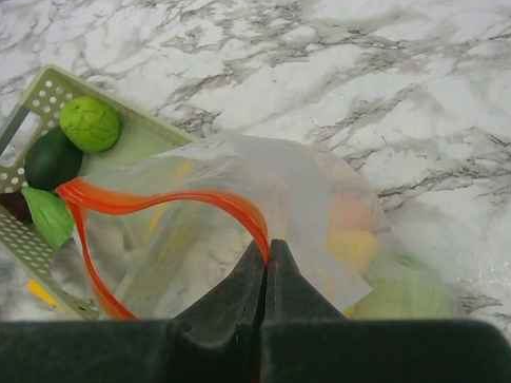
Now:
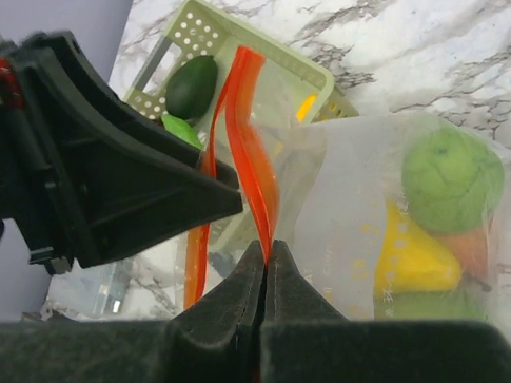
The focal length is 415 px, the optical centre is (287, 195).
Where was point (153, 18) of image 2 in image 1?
[6, 76]
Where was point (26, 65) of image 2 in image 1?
moved
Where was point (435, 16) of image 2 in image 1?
[292, 85]
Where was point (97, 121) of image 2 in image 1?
moved
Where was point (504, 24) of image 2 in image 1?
[348, 94]
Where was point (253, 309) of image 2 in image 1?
on the gripper
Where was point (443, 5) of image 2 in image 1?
[298, 76]
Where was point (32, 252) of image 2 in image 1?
moved
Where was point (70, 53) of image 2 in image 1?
moved
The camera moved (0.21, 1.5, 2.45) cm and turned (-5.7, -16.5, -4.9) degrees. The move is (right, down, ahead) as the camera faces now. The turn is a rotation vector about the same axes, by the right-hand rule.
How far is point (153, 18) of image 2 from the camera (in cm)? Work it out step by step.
Match in image 1: (6, 76)
Lens distortion: small
Corrected for the turn = (6, 76) rotated by (5.7, 16.5, 4.9) degrees = (160, 32)
Shift in y = 32 - 18 = 14 px
Pixels from centre = 32 - 195 = -163 px
Depth = (focal length · move down - pixels from centre · move ahead) / shift = (415 · 1.5 - (-163) · 2.45) / 14 = (622.5 - (-399.35)) / 14 = 1021.85 / 14 = 73.0 cm
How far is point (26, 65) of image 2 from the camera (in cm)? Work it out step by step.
Match in image 1: it moved, so can't triangulate
Estimated depth ≈ 15.5 cm
